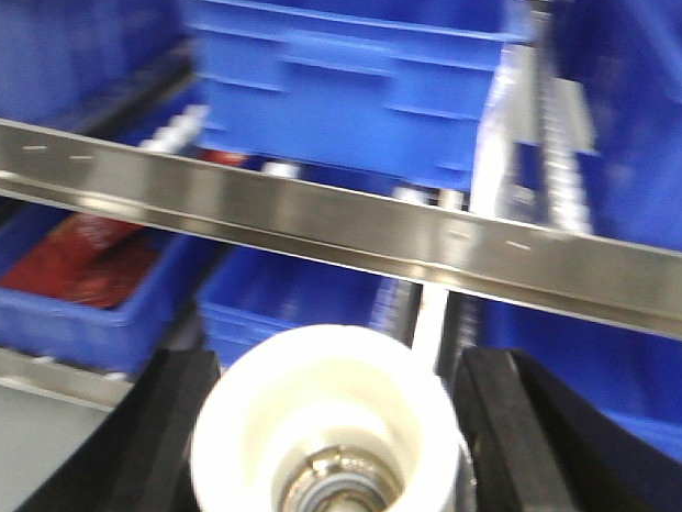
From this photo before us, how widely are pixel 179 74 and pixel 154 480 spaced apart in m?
0.853

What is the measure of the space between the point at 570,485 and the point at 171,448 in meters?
0.061

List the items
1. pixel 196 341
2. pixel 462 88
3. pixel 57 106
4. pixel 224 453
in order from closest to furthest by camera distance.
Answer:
1. pixel 224 453
2. pixel 462 88
3. pixel 57 106
4. pixel 196 341

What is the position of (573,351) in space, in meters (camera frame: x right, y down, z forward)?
(0.439, 0.179, 1.044)

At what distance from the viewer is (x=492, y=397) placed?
0.099 m

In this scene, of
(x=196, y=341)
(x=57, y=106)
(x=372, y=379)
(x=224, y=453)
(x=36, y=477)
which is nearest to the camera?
(x=224, y=453)

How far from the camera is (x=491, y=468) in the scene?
90 mm

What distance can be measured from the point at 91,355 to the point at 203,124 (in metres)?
0.581

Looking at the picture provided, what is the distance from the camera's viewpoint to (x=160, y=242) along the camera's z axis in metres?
1.097

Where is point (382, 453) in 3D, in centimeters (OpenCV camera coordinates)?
(0.8, 4.0, 11.3)

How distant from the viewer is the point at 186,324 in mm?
1050

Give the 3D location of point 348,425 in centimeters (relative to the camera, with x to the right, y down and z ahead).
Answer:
(0.2, 3.6, 11.7)

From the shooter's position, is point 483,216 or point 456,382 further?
point 483,216

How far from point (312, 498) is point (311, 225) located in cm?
47.6

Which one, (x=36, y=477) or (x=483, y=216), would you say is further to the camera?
(x=36, y=477)

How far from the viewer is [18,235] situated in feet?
3.467

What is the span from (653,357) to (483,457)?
3.521 feet

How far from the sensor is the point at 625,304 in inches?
21.94

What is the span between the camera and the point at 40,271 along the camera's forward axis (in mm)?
1035

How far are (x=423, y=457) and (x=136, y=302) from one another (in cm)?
88.7

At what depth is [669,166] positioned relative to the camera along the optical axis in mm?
482

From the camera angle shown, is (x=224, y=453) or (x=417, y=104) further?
(x=417, y=104)

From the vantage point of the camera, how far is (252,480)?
98mm
